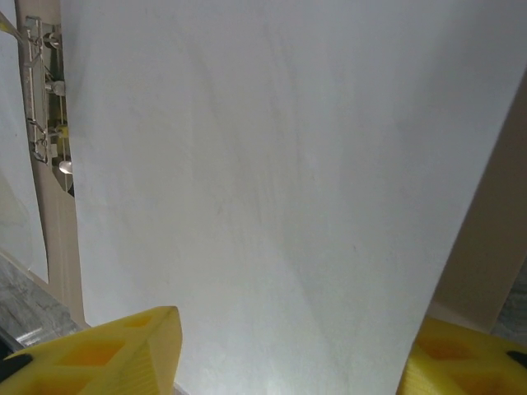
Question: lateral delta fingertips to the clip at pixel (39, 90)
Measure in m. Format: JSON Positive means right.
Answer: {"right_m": -0.139}

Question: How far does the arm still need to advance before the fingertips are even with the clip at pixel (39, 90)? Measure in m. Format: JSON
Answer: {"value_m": 0.137}

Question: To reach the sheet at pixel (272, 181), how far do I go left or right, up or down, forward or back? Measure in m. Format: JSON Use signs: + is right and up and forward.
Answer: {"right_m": 0.002, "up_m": 0.023, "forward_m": 0.050}

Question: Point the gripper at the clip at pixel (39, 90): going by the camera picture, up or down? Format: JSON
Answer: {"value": "up"}

